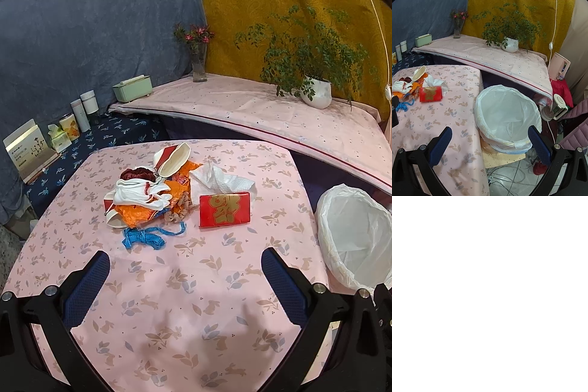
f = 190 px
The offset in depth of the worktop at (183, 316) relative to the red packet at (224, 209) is -0.09 m.
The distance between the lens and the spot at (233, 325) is 0.21 m.
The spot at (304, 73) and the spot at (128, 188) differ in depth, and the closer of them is the spot at (128, 188).
